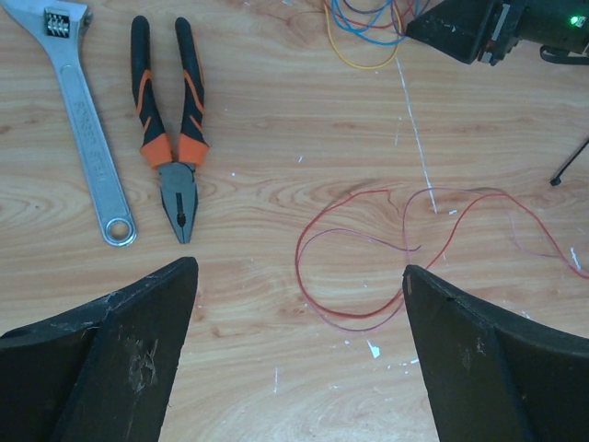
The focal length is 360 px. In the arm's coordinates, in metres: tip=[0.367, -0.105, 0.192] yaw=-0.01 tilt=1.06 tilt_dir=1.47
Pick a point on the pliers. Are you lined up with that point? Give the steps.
Pliers: pixel (179, 186)
Going straight down, the gripper lands at: (265, 279)
Error right in the picture ≈ -0.078 m
Error up in the picture ≈ 0.073 m
Picture right, in the arm's axes = (cos(yaw), sin(yaw)) = (cos(-0.01), sin(-0.01)) = (1.000, -0.010)
Picture up, in the arm's axes = (-sin(yaw), cos(yaw)) = (0.010, 1.000)
Move = error right * picture right + error up * picture up = -0.078 * (1.000, -0.010) + 0.073 * (0.010, 1.000) = (-0.077, 0.074) m
Goal = tip + move = (0.367, -0.105) + (-0.077, 0.074) = (0.290, -0.031) m
Length of the move = sqrt((-0.077)^2 + 0.074^2) = 0.107 m
Lined up (within 0.02 m)? 0.107 >= 0.02, so no
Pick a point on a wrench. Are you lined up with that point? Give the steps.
Wrench: pixel (58, 23)
Going straight down, the gripper lands at: (265, 279)
Error right in the picture ≈ -0.185 m
Error up in the picture ≈ 0.204 m
Picture right, in the arm's axes = (cos(yaw), sin(yaw)) = (cos(-0.01), sin(-0.01)) = (1.000, -0.010)
Picture up, in the arm's axes = (-sin(yaw), cos(yaw)) = (0.010, 1.000)
Move = error right * picture right + error up * picture up = -0.185 * (1.000, -0.010) + 0.204 * (0.010, 1.000) = (-0.183, 0.206) m
Goal = tip + move = (0.367, -0.105) + (-0.183, 0.206) = (0.184, 0.101) m
Length of the move = sqrt((-0.183)^2 + 0.206^2) = 0.276 m
Lined up (within 0.02 m)? 0.276 >= 0.02, so no
